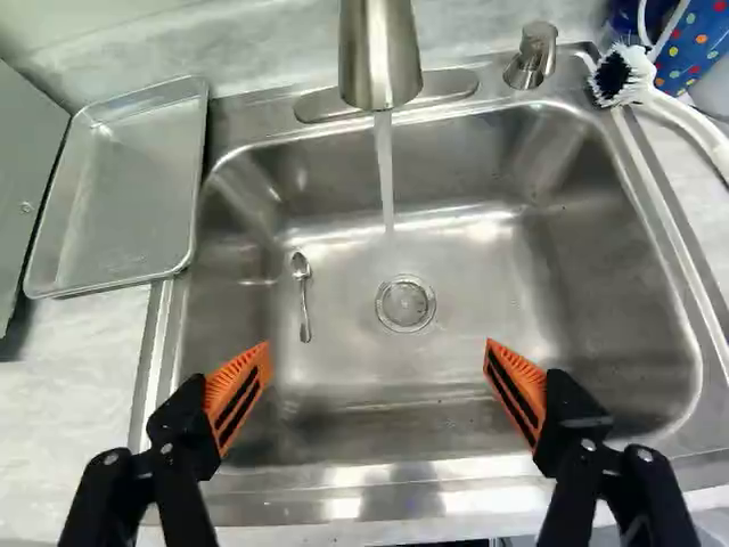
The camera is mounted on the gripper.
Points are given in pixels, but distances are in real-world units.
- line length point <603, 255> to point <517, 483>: 30.2cm
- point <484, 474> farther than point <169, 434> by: 14.3cm
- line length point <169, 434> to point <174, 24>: 50.7cm
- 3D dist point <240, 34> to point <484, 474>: 59.9cm
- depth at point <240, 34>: 36.3cm
